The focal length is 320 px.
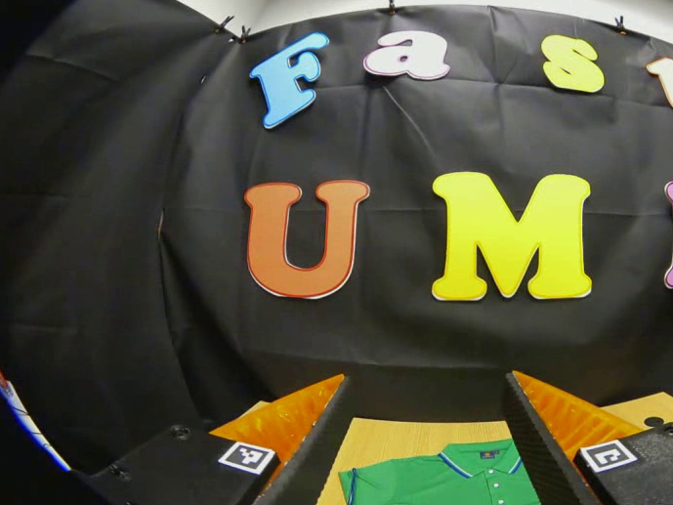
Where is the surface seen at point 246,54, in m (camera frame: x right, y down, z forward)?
(-0.379, -0.745, 0.843)

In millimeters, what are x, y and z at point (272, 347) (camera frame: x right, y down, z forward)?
(-165, 249, 707)

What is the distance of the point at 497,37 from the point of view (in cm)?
59.3

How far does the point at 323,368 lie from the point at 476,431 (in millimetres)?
374

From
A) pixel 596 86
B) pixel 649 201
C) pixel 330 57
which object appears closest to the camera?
pixel 649 201

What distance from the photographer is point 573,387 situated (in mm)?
477

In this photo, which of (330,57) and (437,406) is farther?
(330,57)

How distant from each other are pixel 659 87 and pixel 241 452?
1146mm

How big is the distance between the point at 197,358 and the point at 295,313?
0.347 m

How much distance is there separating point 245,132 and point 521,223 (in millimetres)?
756

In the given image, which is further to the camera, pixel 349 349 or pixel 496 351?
pixel 349 349

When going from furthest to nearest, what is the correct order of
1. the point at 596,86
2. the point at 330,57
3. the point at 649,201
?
1. the point at 330,57
2. the point at 596,86
3. the point at 649,201

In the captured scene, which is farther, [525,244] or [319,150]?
[319,150]

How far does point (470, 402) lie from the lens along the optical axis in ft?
1.834

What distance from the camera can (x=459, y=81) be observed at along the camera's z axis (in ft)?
2.041

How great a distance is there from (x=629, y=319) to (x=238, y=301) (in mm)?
904

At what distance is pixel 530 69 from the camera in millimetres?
562

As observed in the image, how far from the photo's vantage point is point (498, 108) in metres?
0.589

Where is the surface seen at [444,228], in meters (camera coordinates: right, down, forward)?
(0.221, -0.058, 0.612)

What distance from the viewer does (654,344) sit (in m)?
0.399

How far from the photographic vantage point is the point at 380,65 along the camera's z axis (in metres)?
0.691

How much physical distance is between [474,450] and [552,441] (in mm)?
562

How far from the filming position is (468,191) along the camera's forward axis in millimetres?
598
